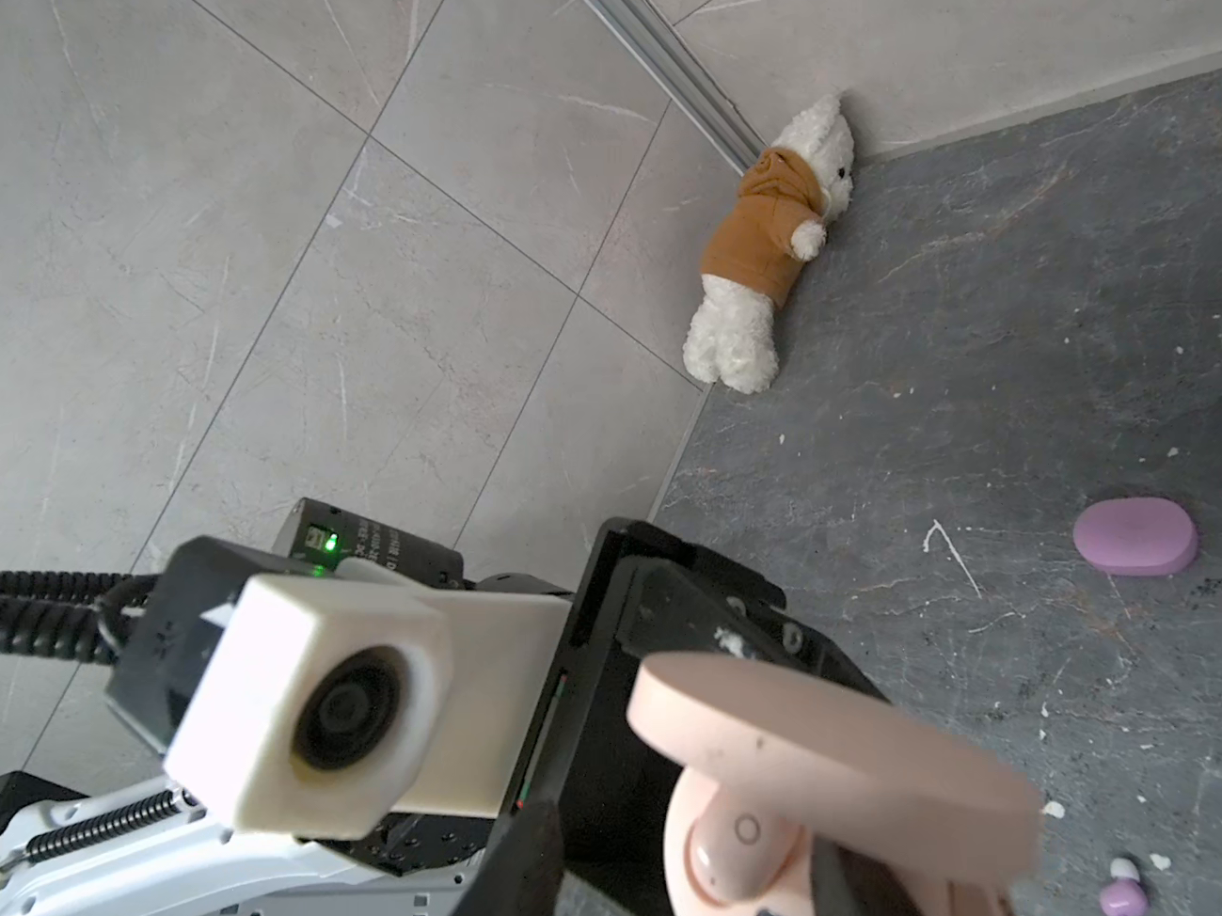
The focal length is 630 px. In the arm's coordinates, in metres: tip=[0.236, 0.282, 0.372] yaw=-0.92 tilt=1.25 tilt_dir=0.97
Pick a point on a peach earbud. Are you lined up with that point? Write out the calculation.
Peach earbud: at (741, 841)
Where the gripper would land if lowered vertically: (746, 844)
Error right in the picture: about -0.001 m
Error up in the picture: about 0.001 m
Picture right, in the arm's axes = (cos(yaw), sin(yaw)) = (cos(-0.92), sin(-0.92)) = (0.606, -0.796)
Picture up, in the arm's axes = (-sin(yaw), cos(yaw)) = (0.796, 0.606)
Move = error right * picture right + error up * picture up = -0.001 * (0.606, -0.796) + 0.001 * (0.796, 0.606) = (0.000, 0.001) m
Target = tip + move = (0.236, 0.282) + (0.000, 0.001) = (0.236, 0.283) m
Length of the move = sqrt(0.000^2 + 0.001^2) = 0.001 m
Lined up (within 0.02 m)? 0.001 < 0.02, so yes
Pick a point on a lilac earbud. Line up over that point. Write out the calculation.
Lilac earbud: at (1124, 896)
Where the gripper would land if lowered vertically: (746, 844)
Error right in the picture: about -0.028 m (measured parallel to the ground, though from here the point appears right of the landing spot)
Error up in the picture: about 0.023 m (measured parallel to the ground, though from here the point appears below the landing spot)
Picture right, in the arm's axes = (cos(yaw), sin(yaw)) = (cos(-0.92), sin(-0.92)) = (0.606, -0.796)
Picture up, in the arm's axes = (-sin(yaw), cos(yaw)) = (0.796, 0.606)
Move = error right * picture right + error up * picture up = -0.028 * (0.606, -0.796) + 0.023 * (0.796, 0.606) = (0.001, 0.036) m
Target = tip + move = (0.236, 0.282) + (0.001, 0.036) = (0.237, 0.318) m
Length of the move = sqrt(0.001^2 + 0.036^2) = 0.036 m
Lined up before the move (within 0.02 m)? 0.036 >= 0.02, so no
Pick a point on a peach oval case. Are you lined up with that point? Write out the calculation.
Peach oval case: at (811, 747)
Where the gripper would land if lowered vertically: (746, 844)
Error right in the picture: about 0.029 m
Error up in the picture: about 0.003 m
Picture right, in the arm's axes = (cos(yaw), sin(yaw)) = (cos(-0.92), sin(-0.92)) = (0.606, -0.796)
Picture up, in the arm's axes = (-sin(yaw), cos(yaw)) = (0.796, 0.606)
Move = error right * picture right + error up * picture up = 0.029 * (0.606, -0.796) + 0.003 * (0.796, 0.606) = (0.020, -0.021) m
Target = tip + move = (0.236, 0.282) + (0.020, -0.021) = (0.256, 0.261) m
Length of the move = sqrt(0.020^2 + (-0.021)^2) = 0.029 m
Lined up (within 0.02 m)? 0.029 >= 0.02, so no
